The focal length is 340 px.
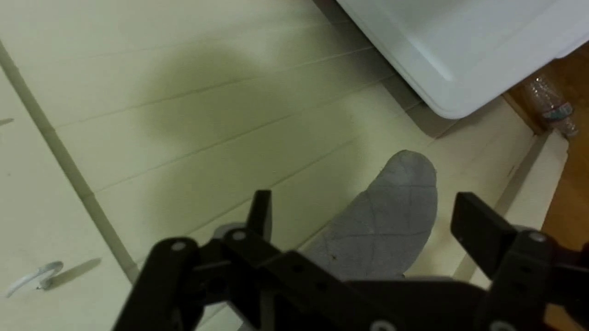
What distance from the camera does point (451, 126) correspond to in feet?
2.400

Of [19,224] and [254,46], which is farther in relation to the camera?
[254,46]

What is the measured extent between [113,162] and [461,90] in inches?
19.87

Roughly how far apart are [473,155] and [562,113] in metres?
0.382

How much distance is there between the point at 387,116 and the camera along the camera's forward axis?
2.100ft

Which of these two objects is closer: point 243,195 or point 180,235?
point 180,235

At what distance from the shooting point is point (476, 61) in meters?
0.511

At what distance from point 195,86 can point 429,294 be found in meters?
0.433

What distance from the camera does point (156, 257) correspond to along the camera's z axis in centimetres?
10.2

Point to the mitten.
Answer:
(391,212)

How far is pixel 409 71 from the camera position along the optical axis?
58.7 centimetres

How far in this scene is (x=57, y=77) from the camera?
0.377 m

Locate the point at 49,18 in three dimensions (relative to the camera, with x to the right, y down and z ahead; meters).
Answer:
(-0.302, -0.182, 0.412)

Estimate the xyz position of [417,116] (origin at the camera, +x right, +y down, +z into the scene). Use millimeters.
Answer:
(247, -105, 692)

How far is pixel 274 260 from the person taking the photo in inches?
3.73

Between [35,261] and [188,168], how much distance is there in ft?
0.536

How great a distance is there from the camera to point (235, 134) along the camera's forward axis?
0.449 m
